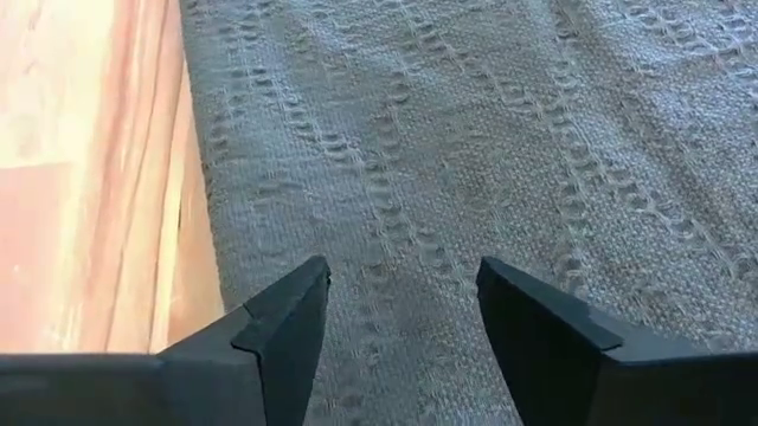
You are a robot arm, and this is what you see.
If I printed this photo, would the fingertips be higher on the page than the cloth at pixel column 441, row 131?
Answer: No
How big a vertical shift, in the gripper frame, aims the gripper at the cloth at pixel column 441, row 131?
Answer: Up by 3.3 cm
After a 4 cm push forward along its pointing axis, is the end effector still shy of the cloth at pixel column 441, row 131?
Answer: Yes
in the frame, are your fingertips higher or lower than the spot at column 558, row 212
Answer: Lower
